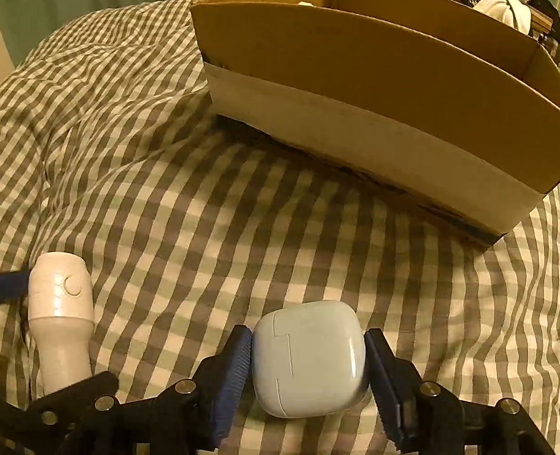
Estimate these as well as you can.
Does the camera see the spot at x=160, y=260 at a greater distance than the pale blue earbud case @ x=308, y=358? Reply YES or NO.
YES.
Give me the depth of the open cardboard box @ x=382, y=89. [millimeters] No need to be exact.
110 millimeters.
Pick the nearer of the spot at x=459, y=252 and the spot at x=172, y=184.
The spot at x=459, y=252.
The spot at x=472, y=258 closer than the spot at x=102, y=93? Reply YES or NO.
YES.
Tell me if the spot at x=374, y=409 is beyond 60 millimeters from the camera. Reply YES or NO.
YES.
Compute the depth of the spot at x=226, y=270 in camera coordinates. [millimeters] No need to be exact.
158 millimeters.
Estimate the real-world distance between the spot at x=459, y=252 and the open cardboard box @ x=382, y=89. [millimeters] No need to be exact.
107 millimeters.
